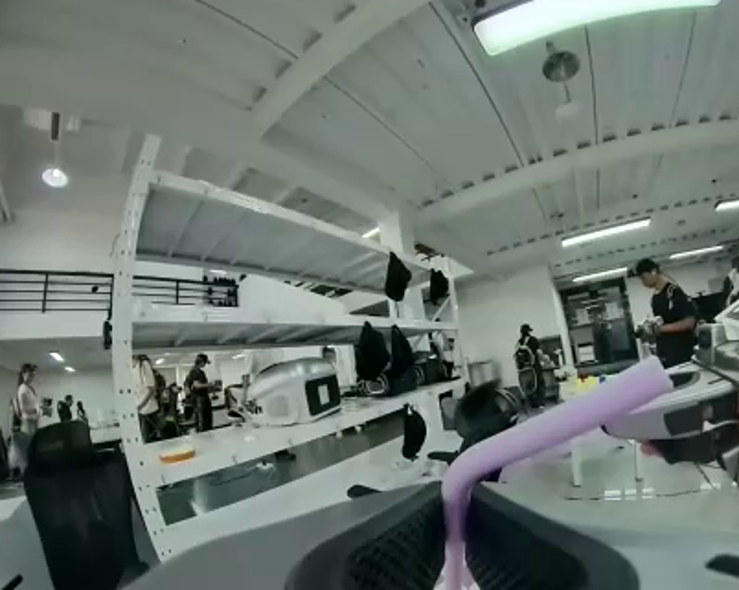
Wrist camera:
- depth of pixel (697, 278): 3.25 meters
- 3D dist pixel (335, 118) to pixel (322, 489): 2.25 meters
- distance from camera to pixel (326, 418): 1.07 meters
